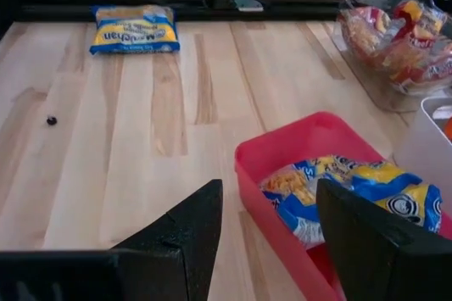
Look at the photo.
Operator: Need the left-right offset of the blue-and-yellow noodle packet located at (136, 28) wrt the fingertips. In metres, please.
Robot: left by 0.197 m
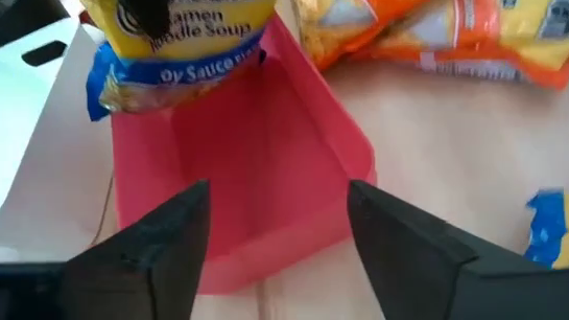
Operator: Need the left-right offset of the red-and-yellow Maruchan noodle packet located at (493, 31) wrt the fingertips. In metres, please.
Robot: right by 0.124 m
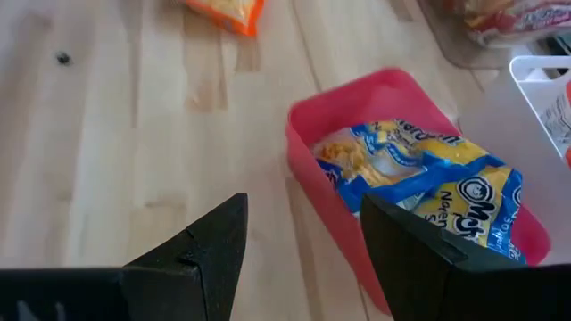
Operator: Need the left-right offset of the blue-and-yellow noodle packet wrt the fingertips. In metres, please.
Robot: right by 0.084 m
